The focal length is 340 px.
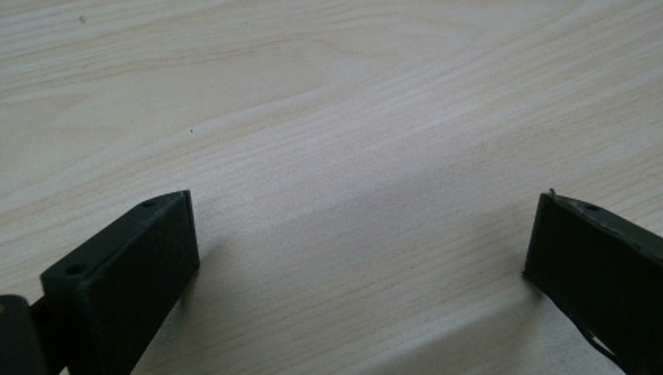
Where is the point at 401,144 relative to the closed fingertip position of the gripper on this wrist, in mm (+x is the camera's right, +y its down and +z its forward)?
(14, -17, 6)

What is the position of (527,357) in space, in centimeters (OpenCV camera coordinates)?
(5.1, 4.4, 8.8)

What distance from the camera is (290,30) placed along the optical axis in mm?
143

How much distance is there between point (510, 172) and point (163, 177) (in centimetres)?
11.5

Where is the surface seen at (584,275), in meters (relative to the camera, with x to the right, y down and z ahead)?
(0.050, 0.018, 0.067)

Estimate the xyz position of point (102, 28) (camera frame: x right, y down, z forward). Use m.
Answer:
(-0.098, -0.068, 0.144)

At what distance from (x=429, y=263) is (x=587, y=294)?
0.130 feet

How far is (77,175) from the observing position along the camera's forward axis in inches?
4.44

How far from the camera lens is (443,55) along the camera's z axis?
0.446 ft

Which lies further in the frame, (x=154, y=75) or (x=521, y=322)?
(x=154, y=75)

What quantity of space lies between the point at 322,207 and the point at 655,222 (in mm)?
103

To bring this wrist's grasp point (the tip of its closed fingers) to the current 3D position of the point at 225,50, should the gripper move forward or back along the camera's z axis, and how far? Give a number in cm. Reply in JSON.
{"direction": "forward", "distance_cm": 2.6}

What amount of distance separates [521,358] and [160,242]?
94 millimetres

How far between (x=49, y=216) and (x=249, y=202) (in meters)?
0.063

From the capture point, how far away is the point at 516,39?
140 millimetres

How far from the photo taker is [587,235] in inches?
2.58

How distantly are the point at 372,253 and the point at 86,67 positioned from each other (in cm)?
13.3

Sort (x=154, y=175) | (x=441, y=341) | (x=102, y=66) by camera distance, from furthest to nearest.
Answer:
(x=102, y=66) → (x=154, y=175) → (x=441, y=341)

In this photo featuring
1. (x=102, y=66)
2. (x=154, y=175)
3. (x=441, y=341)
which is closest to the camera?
(x=441, y=341)

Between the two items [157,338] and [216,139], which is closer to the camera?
[157,338]

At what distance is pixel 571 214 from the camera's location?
0.069 meters

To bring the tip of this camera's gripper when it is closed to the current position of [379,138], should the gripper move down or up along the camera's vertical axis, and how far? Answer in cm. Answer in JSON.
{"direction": "up", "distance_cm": 1.9}

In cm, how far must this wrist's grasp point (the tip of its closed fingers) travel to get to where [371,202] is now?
0.5

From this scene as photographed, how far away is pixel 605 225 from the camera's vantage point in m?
0.063

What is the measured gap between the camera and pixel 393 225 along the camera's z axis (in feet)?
0.343

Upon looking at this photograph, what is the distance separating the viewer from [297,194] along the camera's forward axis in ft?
0.359

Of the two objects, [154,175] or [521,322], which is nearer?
[521,322]
